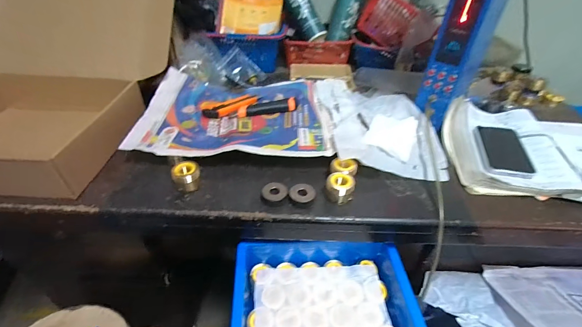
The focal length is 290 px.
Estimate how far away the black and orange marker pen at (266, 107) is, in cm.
61.3
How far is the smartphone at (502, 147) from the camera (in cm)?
54.7
